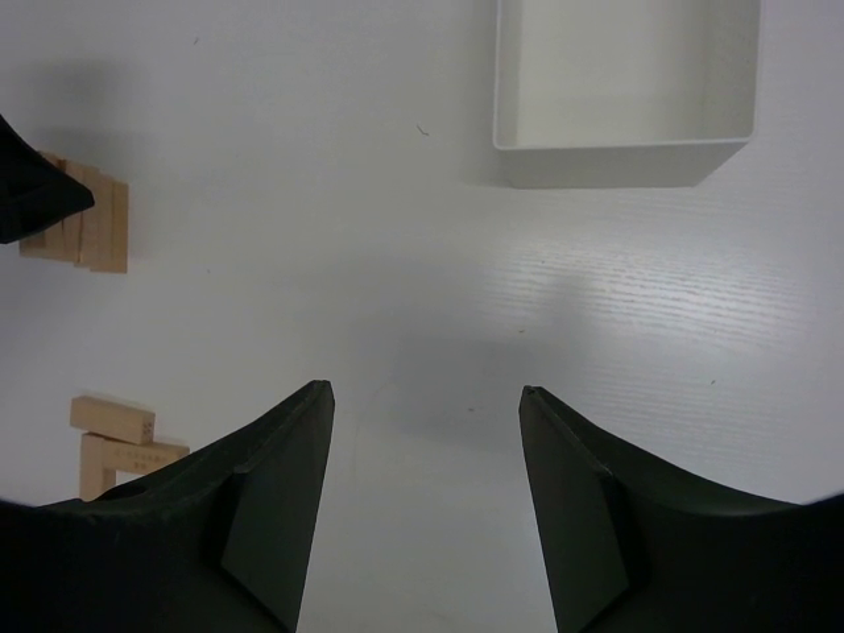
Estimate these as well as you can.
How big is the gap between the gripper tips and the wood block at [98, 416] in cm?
40.5 centimetres.

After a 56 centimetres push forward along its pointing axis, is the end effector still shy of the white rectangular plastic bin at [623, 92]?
Nope.

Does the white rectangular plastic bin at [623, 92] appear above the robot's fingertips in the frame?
Yep.

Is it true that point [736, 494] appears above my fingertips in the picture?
Nope.

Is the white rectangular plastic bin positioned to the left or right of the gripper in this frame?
Right.

